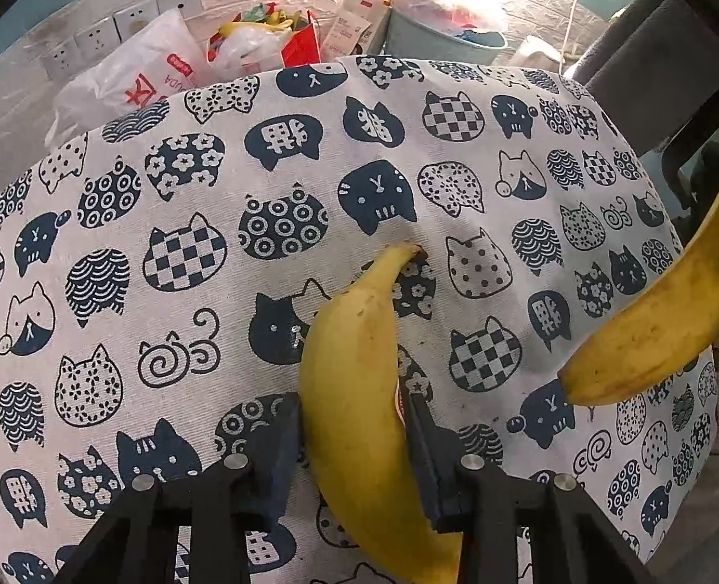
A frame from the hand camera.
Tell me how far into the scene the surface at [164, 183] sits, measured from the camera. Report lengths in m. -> 0.13 m
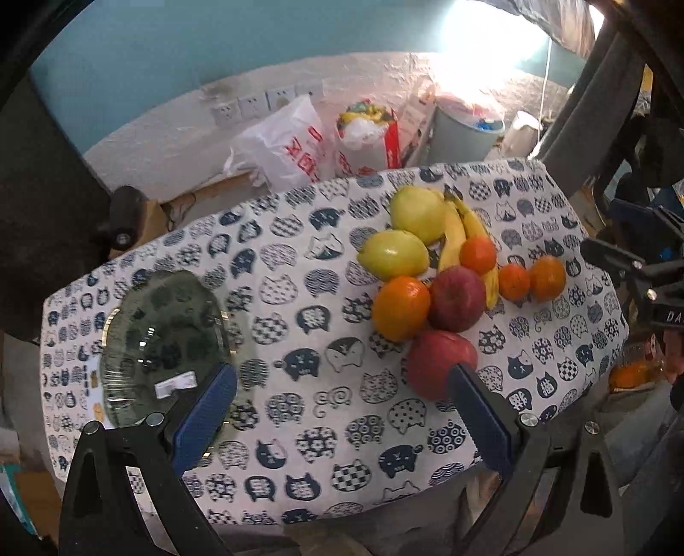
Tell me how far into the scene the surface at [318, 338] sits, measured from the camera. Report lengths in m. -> 0.28 m
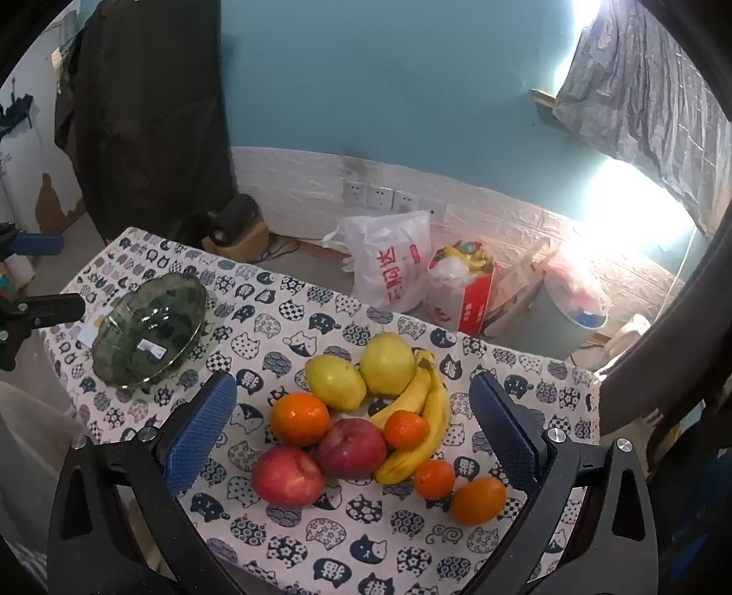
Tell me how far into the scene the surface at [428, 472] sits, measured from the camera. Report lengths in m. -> 0.26 m
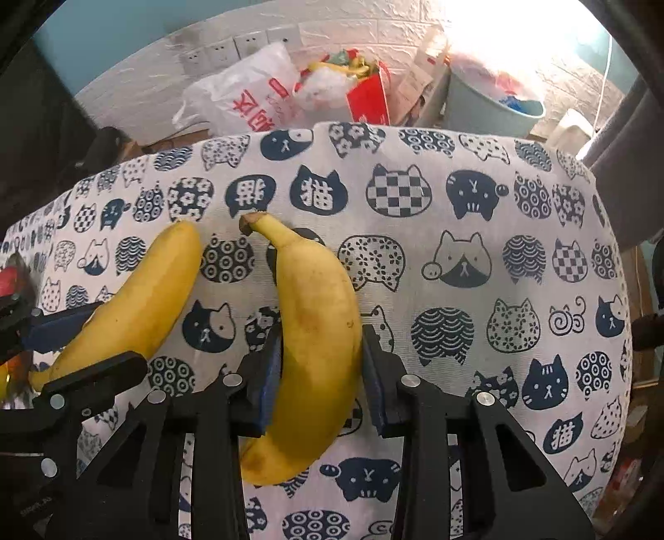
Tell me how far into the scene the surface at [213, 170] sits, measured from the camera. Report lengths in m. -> 0.17 m
